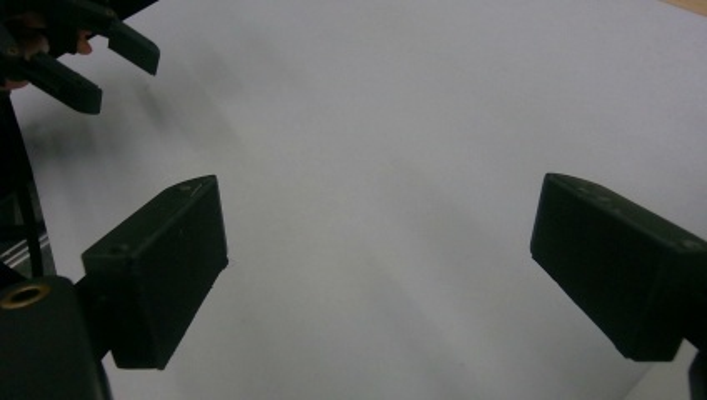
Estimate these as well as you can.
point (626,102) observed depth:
24.4 cm
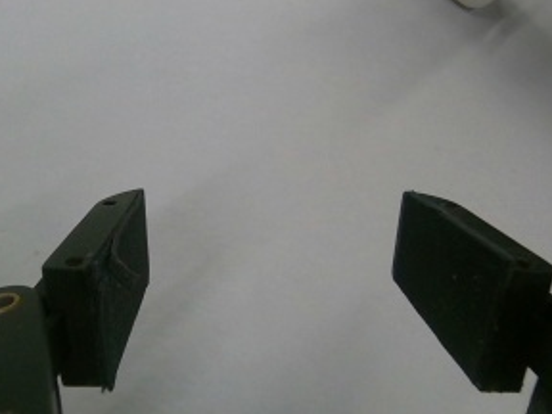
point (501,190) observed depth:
26.8 cm
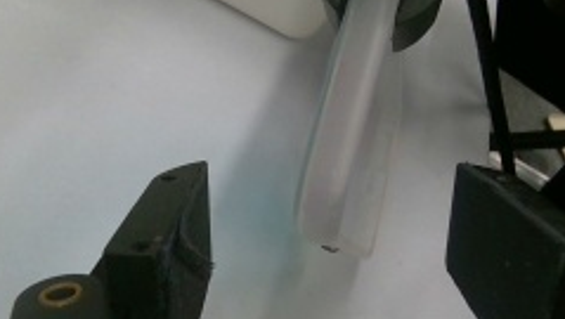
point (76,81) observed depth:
25.4 cm
